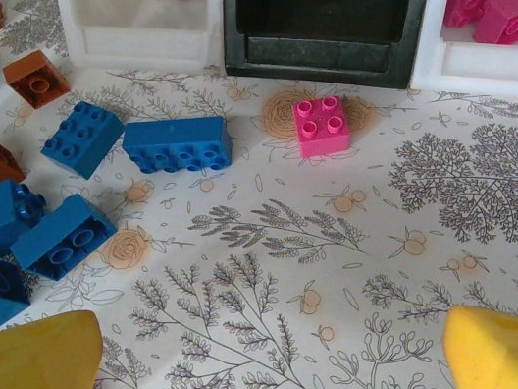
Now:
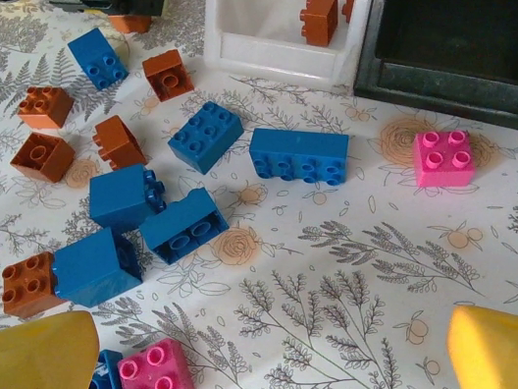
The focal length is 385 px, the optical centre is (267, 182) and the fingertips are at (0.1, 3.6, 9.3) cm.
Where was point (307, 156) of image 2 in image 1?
[182, 144]
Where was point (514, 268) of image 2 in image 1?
[396, 223]
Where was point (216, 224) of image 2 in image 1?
[101, 229]
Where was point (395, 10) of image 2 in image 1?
out of view
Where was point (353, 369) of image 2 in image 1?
[252, 351]
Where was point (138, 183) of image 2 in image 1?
[7, 200]
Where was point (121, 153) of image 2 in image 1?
out of view
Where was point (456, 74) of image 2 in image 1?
[318, 40]
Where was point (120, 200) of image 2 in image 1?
out of view
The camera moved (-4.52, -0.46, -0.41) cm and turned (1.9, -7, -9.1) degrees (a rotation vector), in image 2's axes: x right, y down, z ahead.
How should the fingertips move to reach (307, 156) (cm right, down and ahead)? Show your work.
Same point in image 1: (182, 144)
Lens distortion: small
With the camera's turn undone = (182, 144) rotated by (-1.9, 7, 9.1) degrees = (236, 148)
Parallax in x = 236 - 307 = -71 px
Pixels from centre = 236 - 267 = -31 px
Depth = (focal length · move right - pixels from centre · move ahead) / parallax = (385 · (-4.52) - (-31) · (-0.41)) / (-71) = (-1740.2 - 12.71) / (-71) = -1752.91 / (-71) = 24.7 cm
Right of the camera = (x - centre x) · depth / focal length = (307 - 267) · 24.7 / 385 = 2.6 cm
Down from the camera = (y - centre y) · depth / focal length = (156 - 182) · 24.7 / 385 = -1.7 cm
Offset = (right, down, depth) - fingertips = (2.6, -1.7, 24.7) - (0.1, 3.6, 9.3) = (2.5, -5.3, 15.4) cm
Would closing now pinch that exact spot? no
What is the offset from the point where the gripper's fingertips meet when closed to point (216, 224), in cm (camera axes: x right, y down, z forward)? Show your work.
Same point in image 1: (101, 229)
Lens distortion: small
With the camera's turn undone = (101, 229) rotated by (-1.9, 7, 9.1) degrees = (148, 217)
Parallax in x = 148 - 216 = -68 px
Pixels from centre = 148 - 267 = -119 px
Depth = (focal length · move right - pixels from centre · move ahead) / parallax = (385 · (-4.52) - (-119) · (-0.41)) / (-68) = (-1740.2 - 48.79) / (-68) = -1788.99 / (-68) = 26.3 cm
Right of the camera = (x - centre x) · depth / focal length = (216 - 267) · 26.3 / 385 = -3.5 cm
Down from the camera = (y - centre y) · depth / focal length = (224 - 182) · 26.3 / 385 = 2.9 cm
Offset = (right, down, depth) - fingertips = (-3.5, 2.9, 26.3) - (0.1, 3.6, 9.3) = (-3.6, -0.7, 17.0) cm
Would closing now pinch that exact spot? no
